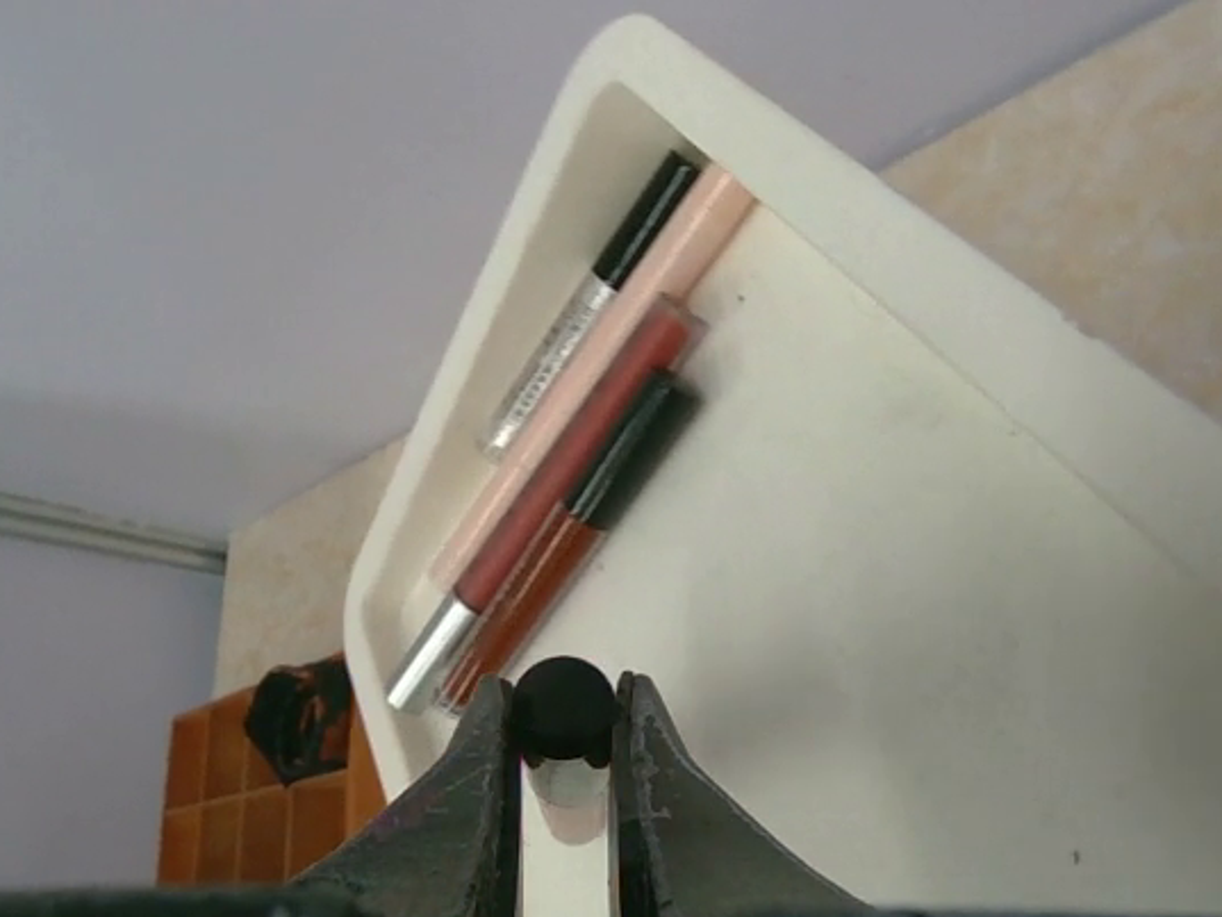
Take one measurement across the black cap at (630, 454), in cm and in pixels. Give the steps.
Real size: about 3.9 cm
Edges: (584, 521), (681, 381)
Size in pixels = sqrt((681 - 584)^2 + (521 - 381)^2) = 170 px
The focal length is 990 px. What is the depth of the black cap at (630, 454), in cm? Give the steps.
Depth = focal length * real size / size in pixels = 990 * 3.9 / 170 = 22.7 cm
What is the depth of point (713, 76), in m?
0.19
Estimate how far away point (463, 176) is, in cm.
52.3
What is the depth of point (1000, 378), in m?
0.13
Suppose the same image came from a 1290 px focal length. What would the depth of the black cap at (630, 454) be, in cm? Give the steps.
Depth = focal length * real size / size in pixels = 1290 * 3.9 / 170 = 29.6 cm
